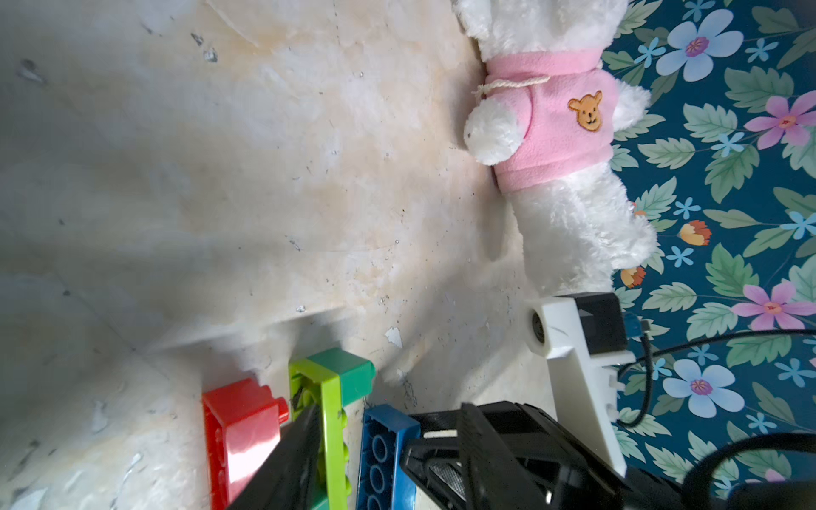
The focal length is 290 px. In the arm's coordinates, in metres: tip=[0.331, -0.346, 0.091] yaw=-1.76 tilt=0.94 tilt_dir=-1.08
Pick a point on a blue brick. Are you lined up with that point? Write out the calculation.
Blue brick: at (386, 489)
Where the gripper would land if it went straight down: (316, 382)
Offset right in the picture ≈ 0.050 m
Offset up in the picture ≈ -0.071 m
Picture right, in the arm's axes = (cos(yaw), sin(yaw)) = (cos(-1.76), sin(-1.76)) = (-0.188, -0.982)
Picture up, in the arm's axes = (-sin(yaw), cos(yaw)) = (0.982, -0.188)
Move = offset right × picture right + offset up × picture up = 0.050 × (-0.188, -0.982) + (-0.071) × (0.982, -0.188) = (-0.079, -0.036) m
Target = tip + move = (0.331, -0.346) + (-0.079, -0.036) = (0.252, -0.382) m
Distance to move = √((-0.079)² + (-0.036)²) = 0.087 m
Lined up (within 0.02 m)? 0.087 ≥ 0.02, so no
